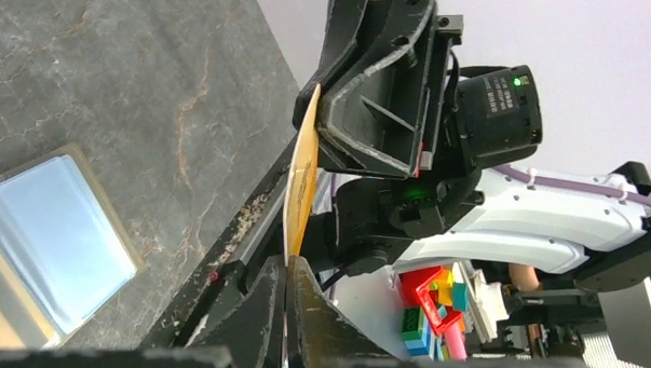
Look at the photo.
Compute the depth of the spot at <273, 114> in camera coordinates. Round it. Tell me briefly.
The camera sees the spot at <273, 114> at a depth of 24 in.

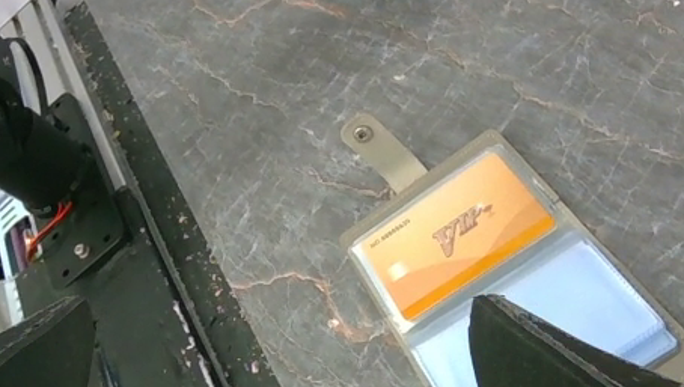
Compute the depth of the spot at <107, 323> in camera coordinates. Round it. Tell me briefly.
The camera sees the spot at <107, 323> at a depth of 16 in.

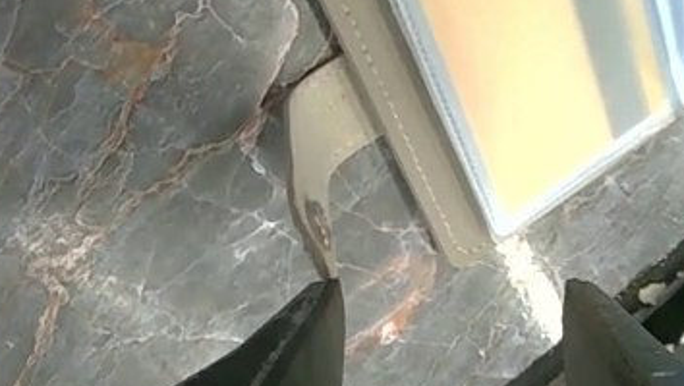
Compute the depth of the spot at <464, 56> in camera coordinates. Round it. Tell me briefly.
The camera sees the spot at <464, 56> at a depth of 7 in.

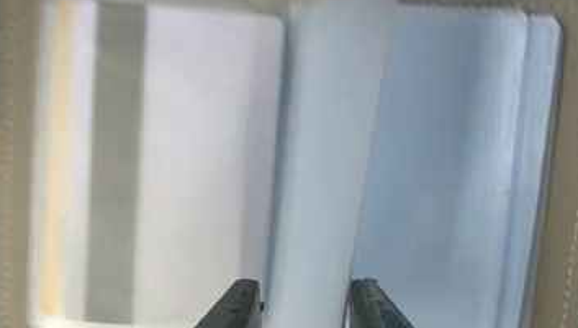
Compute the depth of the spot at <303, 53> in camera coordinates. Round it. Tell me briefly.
The camera sees the spot at <303, 53> at a depth of 7 in.

